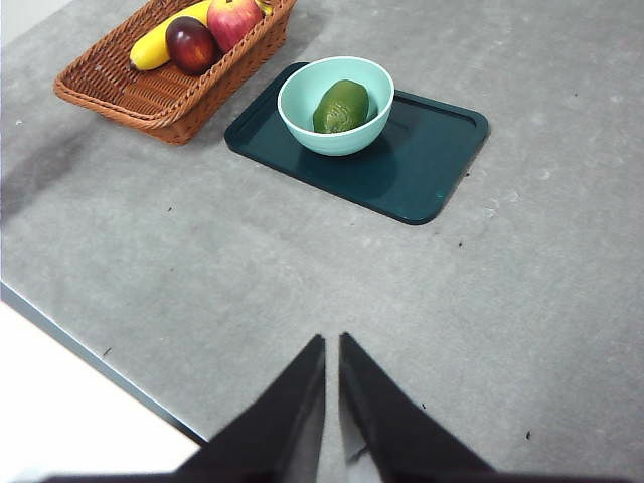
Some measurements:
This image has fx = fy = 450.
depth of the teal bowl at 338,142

Around 0.441 m.

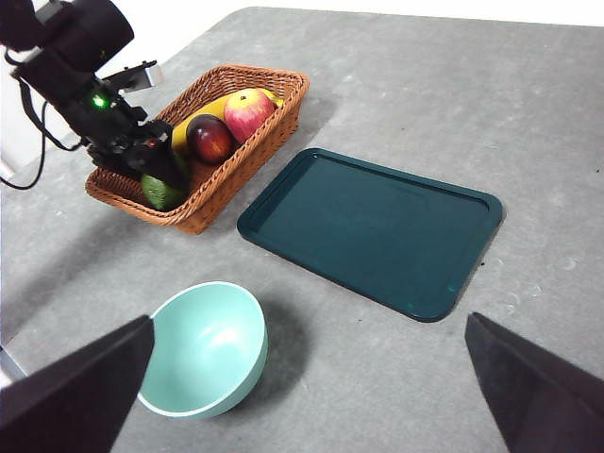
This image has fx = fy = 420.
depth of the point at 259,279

Around 0.459 m.

